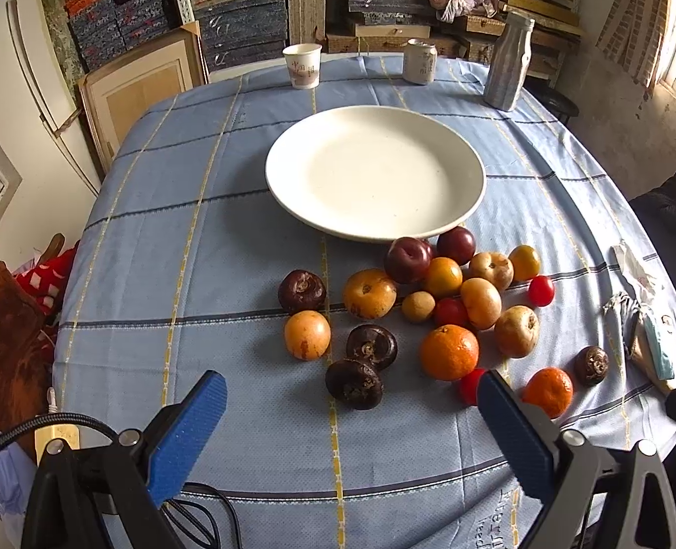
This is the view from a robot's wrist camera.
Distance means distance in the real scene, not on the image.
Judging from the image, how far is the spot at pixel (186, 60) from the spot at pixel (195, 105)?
distance from the spot at pixel (186, 60) to the spot at pixel (195, 105) is roughly 77.8 cm
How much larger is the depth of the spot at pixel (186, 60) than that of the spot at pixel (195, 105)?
The spot at pixel (186, 60) sits deeper in the scene than the spot at pixel (195, 105), by 42.0 cm.
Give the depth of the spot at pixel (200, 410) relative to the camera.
As far as I can tell, the spot at pixel (200, 410) is 8.9 cm from the camera.
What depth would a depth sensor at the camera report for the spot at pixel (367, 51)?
In camera coordinates, the spot at pixel (367, 51) has a depth of 113.2 cm.
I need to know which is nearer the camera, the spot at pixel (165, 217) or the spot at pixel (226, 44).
In this photo, of the spot at pixel (165, 217) and the spot at pixel (226, 44), the one closer to the camera is the spot at pixel (165, 217).
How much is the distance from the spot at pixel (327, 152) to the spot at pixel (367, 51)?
The spot at pixel (367, 51) lies at a distance from the spot at pixel (327, 152) of about 115.5 cm.
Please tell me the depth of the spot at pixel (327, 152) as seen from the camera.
The z-distance from the camera to the spot at pixel (327, 152) is 38.1 cm.
